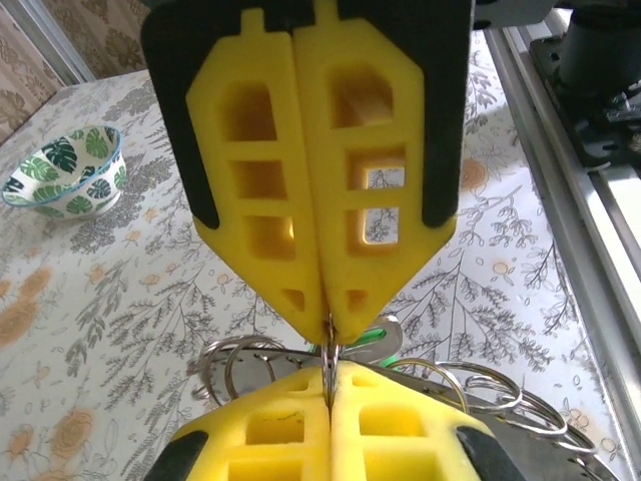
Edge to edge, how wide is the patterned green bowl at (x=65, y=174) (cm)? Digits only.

11.8

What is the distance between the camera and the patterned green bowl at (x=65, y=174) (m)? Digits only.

0.429

